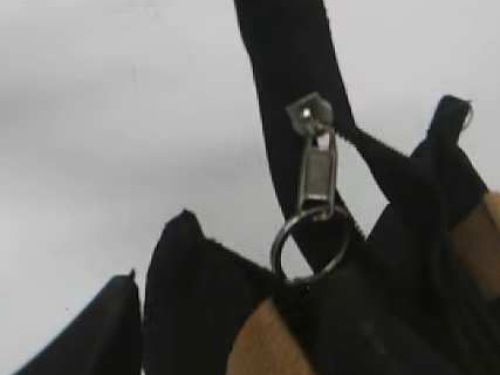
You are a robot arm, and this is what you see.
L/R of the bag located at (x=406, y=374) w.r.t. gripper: right
